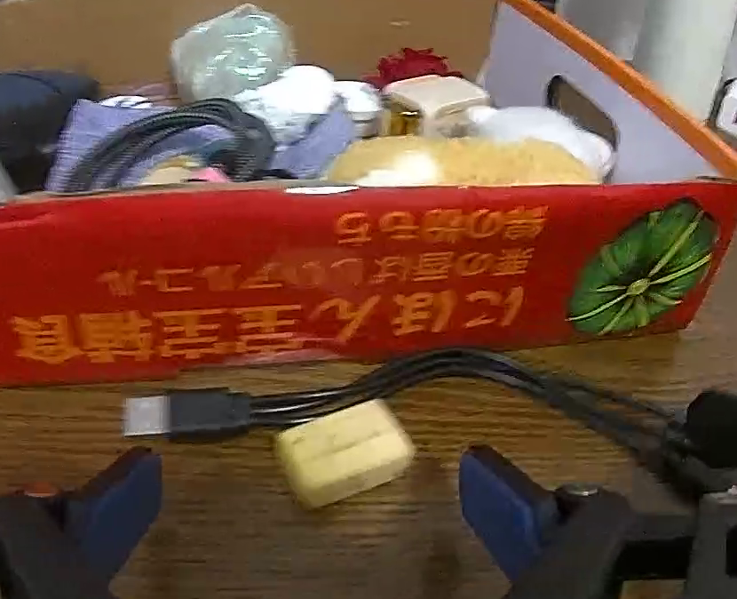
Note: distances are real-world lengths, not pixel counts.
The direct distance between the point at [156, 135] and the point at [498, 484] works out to 213 millimetres.
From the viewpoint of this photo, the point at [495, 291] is 197 millimetres away.
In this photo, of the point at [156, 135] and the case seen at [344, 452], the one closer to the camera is the case seen at [344, 452].
